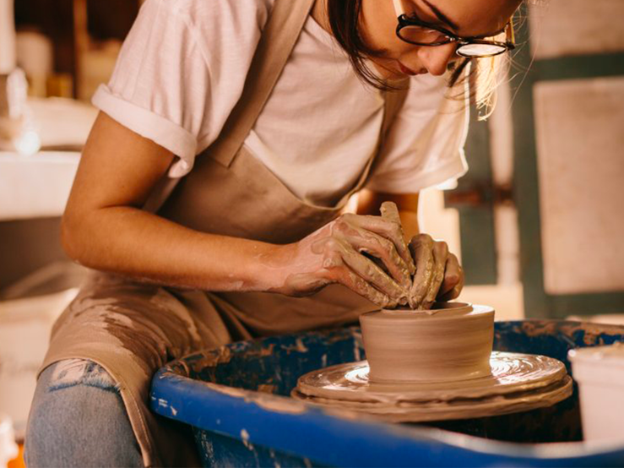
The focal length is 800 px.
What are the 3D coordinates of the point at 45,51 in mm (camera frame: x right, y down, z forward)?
(-1162, -793, 3498)

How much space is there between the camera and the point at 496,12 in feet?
3.50

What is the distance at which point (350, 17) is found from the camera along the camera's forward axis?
1.15 meters

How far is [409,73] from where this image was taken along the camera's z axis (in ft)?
4.02

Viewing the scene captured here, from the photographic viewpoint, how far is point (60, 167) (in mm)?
3086

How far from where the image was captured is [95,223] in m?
1.16

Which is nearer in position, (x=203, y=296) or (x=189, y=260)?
(x=189, y=260)

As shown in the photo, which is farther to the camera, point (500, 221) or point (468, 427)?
point (500, 221)

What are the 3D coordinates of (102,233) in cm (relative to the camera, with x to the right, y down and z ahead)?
(-30, 0, 115)

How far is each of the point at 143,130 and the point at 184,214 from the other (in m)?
0.24

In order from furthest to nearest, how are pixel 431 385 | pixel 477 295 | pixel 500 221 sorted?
pixel 477 295, pixel 500 221, pixel 431 385

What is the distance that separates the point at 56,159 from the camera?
10.1 ft

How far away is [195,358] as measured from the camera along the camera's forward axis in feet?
3.76

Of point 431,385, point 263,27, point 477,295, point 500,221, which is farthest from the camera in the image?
point 477,295

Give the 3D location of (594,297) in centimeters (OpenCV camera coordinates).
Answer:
(97, 22, 275)

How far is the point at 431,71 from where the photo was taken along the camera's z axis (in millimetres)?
1167

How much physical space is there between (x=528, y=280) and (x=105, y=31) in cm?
243

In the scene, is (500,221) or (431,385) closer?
(431,385)

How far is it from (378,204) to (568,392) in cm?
71

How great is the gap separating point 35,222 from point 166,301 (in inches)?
74.9

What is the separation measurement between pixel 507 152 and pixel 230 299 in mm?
1949

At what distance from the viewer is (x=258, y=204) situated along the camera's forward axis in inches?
52.2

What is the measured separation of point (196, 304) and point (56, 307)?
1.86m
